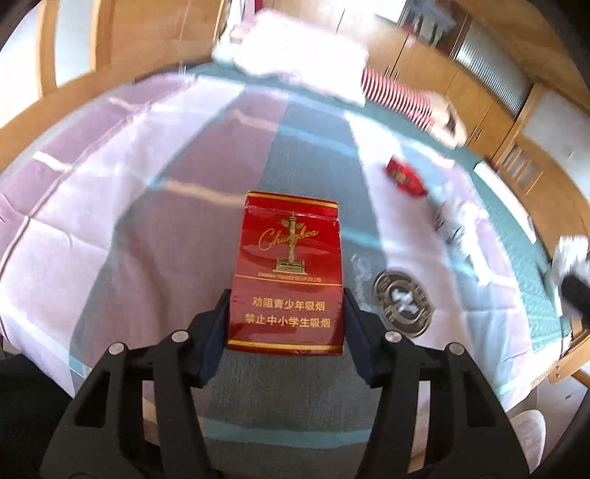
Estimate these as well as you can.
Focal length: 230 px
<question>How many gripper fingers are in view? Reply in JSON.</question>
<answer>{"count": 2}</answer>
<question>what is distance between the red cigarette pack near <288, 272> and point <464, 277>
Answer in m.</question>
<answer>Approximately 0.311 m.</answer>
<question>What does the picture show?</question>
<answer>A black two-fingered gripper is at a red box above a table covered with a checked cloth, with other items and wooden furniture beyond.</answer>
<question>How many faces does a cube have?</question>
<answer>Six faces</answer>
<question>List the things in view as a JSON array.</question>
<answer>["red box with gold and white print", "black gripper fingers", "checked cloth", "dark round object", "small red item", "crumpled white item", "red and white striped item", "wooden chairs", "wooden cabinets"]</answer>
